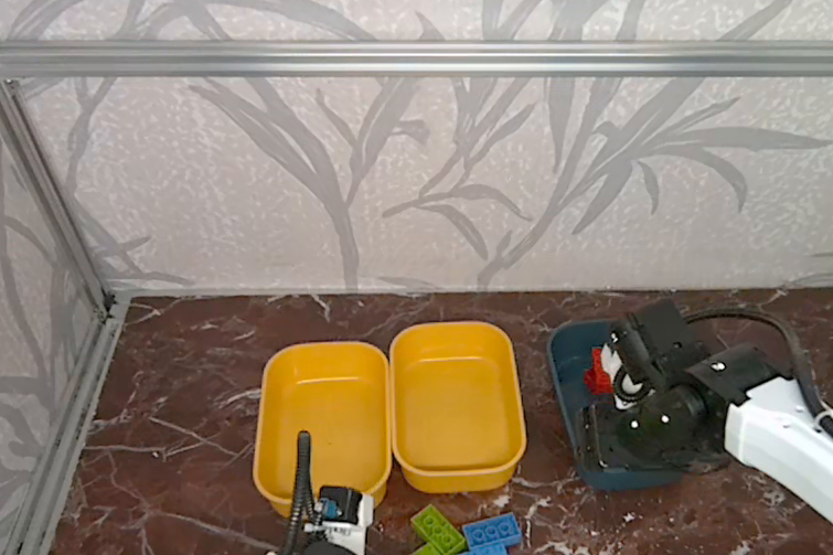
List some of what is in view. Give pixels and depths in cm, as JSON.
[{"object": "blue lego", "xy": [494, 531], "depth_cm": 95.6}]
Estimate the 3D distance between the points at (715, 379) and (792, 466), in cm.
8.8
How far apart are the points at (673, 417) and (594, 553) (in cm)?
36.4
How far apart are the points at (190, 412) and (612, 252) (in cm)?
65.1
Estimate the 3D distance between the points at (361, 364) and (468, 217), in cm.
27.4
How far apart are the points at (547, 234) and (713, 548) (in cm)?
49.9
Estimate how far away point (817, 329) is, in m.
1.195
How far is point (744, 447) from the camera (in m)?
0.610
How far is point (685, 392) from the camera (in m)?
0.634
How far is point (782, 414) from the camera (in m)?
0.586
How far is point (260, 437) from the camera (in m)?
0.999
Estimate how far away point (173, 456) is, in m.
1.057
